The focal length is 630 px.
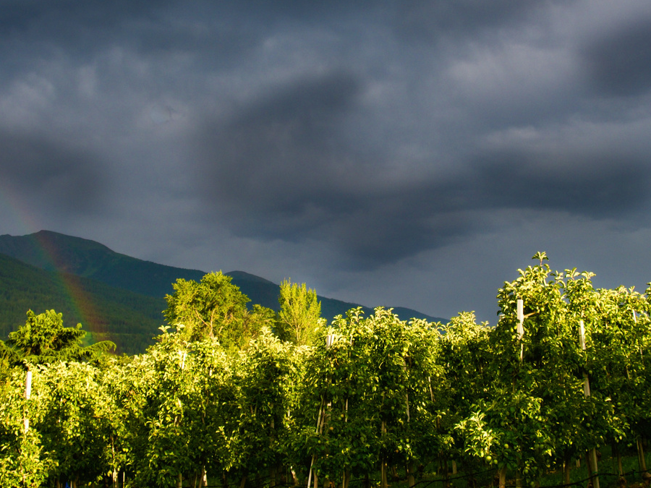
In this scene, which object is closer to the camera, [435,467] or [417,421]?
[417,421]

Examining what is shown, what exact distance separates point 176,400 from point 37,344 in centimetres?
3504

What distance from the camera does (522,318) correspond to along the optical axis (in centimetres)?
2606

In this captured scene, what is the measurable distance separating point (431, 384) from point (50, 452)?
2225cm

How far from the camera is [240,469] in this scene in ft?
129

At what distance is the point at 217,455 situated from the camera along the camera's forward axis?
36.6 m

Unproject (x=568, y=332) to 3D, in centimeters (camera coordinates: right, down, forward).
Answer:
(1054, 388, 2624)

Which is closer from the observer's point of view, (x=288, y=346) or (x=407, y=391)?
(x=407, y=391)

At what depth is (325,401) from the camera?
3170 centimetres

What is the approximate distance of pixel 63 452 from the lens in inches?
1579

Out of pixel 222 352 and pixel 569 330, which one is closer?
pixel 569 330

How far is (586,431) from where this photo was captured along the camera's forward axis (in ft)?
84.7

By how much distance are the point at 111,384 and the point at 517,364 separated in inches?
1059

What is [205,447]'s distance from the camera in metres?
36.5

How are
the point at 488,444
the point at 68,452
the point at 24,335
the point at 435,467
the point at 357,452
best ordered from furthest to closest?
the point at 24,335 → the point at 435,467 → the point at 68,452 → the point at 357,452 → the point at 488,444

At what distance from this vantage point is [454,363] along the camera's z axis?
39565mm

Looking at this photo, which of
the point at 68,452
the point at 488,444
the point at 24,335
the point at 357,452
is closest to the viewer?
the point at 488,444

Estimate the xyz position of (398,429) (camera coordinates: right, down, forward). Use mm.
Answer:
(3774, 9241, 31714)

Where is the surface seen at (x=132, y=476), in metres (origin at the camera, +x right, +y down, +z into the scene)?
(-15.05, 18.61, 54.65)

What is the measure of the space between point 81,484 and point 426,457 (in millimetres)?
37599

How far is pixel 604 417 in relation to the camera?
1014 inches

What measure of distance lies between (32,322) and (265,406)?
3730 centimetres

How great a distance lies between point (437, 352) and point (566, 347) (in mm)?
13755
